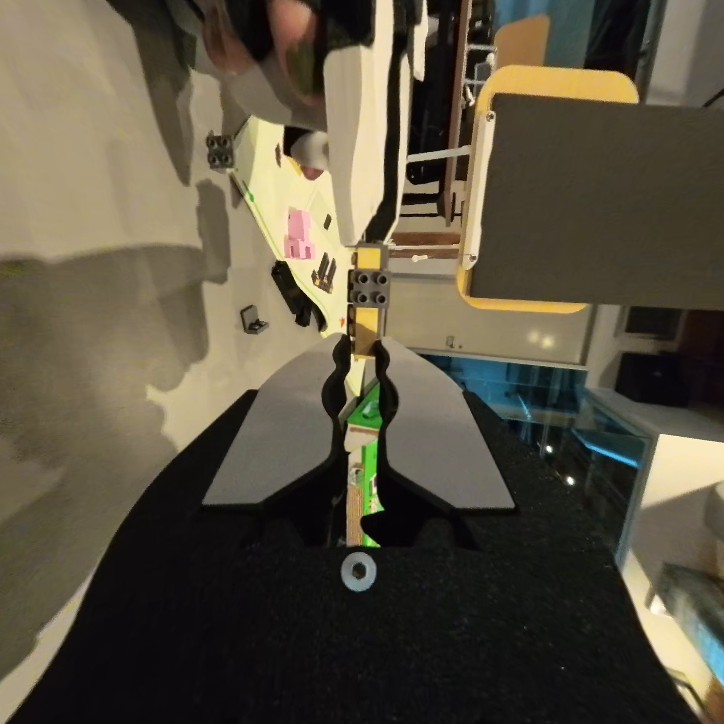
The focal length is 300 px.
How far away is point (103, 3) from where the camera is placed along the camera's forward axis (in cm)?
11.7

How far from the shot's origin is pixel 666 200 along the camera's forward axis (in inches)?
18.55

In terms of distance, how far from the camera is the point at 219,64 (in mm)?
132

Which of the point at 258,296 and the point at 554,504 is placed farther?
the point at 258,296

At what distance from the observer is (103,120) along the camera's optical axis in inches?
4.78

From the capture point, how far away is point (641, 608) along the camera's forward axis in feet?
8.306

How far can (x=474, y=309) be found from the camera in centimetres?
374.3

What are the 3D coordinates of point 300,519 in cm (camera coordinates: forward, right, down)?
(7.1, -1.4, 3.7)

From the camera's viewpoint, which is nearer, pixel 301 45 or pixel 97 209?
pixel 301 45

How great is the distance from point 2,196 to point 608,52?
5.065m

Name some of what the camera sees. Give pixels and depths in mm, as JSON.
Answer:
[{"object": "grey table", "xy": [98, 196], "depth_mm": 123}, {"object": "small dark bracket", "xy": [252, 317], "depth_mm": 222}, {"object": "grey studded brick", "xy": [220, 151], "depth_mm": 170}]

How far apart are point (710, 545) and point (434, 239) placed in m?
3.155

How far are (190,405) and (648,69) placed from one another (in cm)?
486.9

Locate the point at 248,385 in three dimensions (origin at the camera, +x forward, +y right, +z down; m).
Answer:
(0.231, -0.086, 0.018)

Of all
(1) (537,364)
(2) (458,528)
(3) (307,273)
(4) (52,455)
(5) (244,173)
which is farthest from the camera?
(1) (537,364)

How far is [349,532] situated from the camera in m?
0.425

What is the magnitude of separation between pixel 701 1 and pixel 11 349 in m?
5.183

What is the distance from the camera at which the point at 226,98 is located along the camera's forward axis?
182 millimetres
